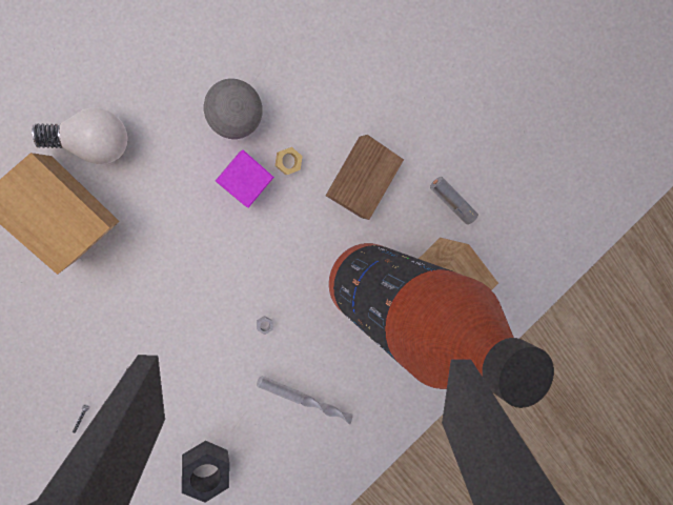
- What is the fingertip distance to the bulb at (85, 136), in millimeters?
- 252 mm, roughly.
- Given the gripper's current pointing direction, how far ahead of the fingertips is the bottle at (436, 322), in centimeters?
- The bottle at (436, 322): 11 cm.
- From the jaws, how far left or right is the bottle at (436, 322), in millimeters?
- 71 mm to the right or so.
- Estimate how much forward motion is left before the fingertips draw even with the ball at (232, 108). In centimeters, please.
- Roughly 22 cm ahead of the tips.
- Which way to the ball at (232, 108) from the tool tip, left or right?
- Left, that's it.
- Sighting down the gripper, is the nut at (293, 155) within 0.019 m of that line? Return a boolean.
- false
